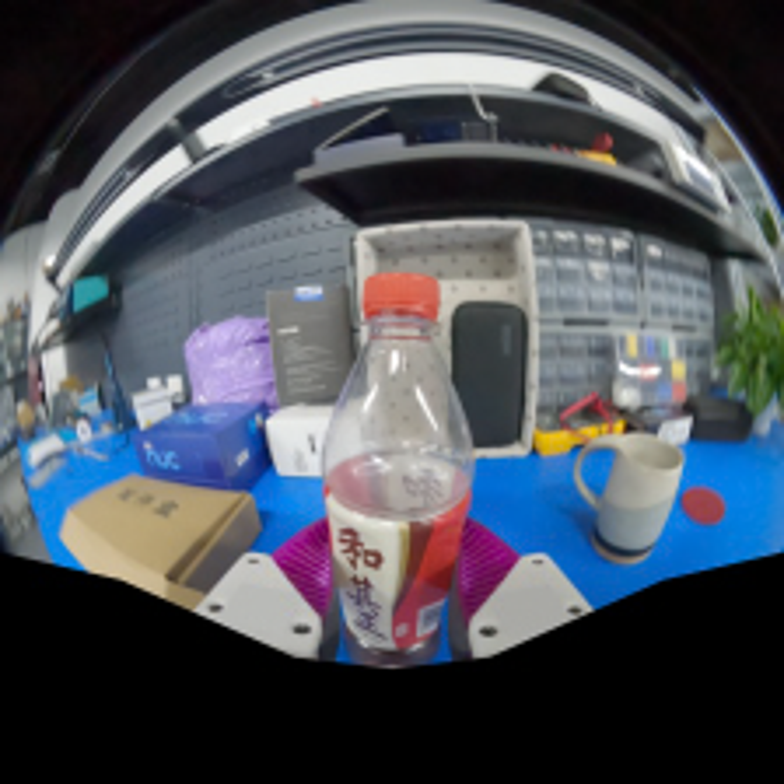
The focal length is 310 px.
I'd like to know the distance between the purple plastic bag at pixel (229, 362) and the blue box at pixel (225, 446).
approx. 203 millimeters
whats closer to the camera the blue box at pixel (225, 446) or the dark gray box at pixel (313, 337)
the blue box
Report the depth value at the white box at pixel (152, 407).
approx. 658 millimeters
